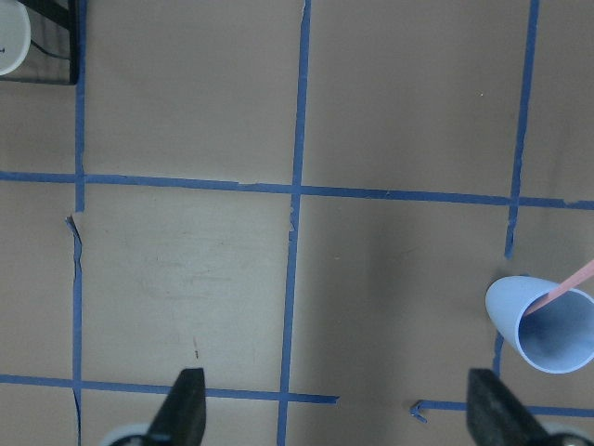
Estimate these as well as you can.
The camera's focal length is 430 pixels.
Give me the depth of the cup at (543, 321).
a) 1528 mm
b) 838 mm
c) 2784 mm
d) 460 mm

d) 460 mm

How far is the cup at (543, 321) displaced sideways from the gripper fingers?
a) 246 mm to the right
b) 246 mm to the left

a) 246 mm to the right

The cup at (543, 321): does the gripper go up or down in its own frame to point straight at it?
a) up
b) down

b) down

